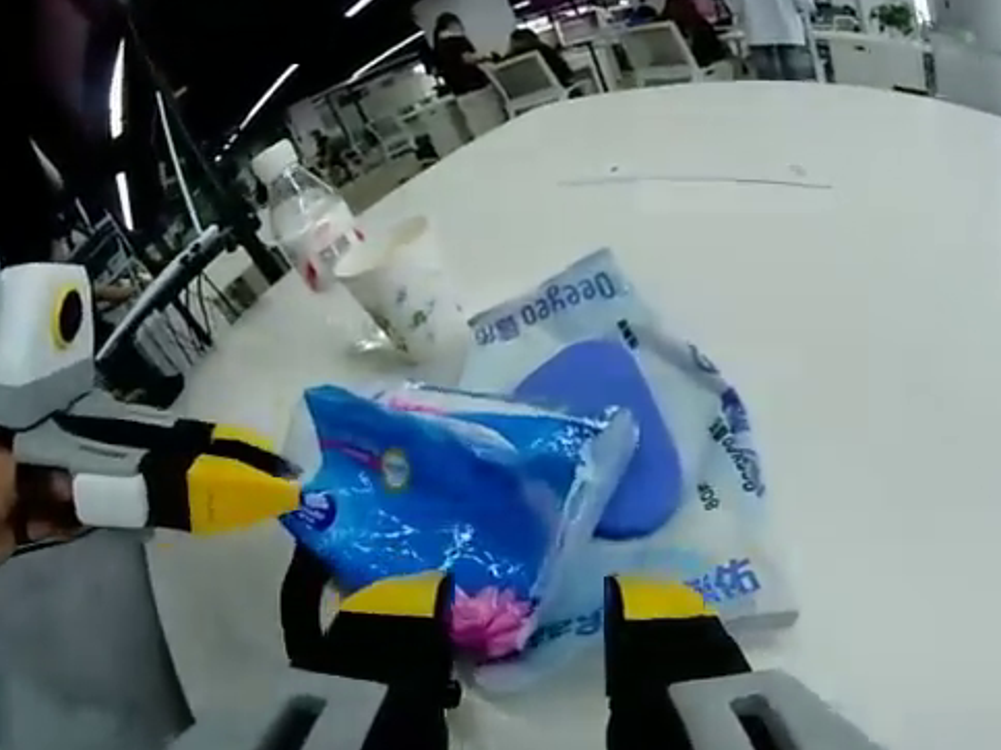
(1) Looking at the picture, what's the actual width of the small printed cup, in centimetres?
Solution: 5.5 centimeters
